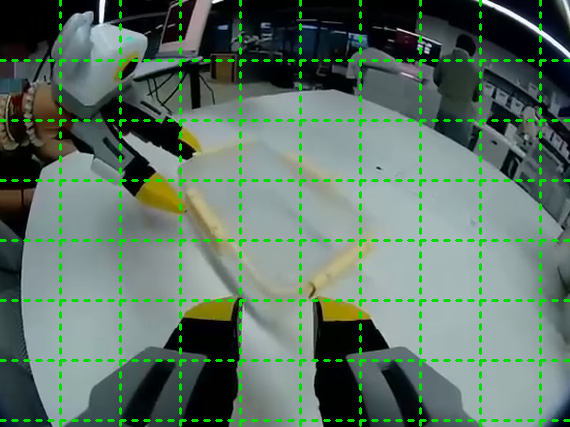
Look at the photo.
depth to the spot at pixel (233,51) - 412 cm
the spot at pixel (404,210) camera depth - 30 cm
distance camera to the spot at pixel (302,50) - 392 cm
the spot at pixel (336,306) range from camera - 10 cm
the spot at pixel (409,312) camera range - 18 cm
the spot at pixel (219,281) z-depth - 19 cm
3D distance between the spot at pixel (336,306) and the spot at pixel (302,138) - 40 cm
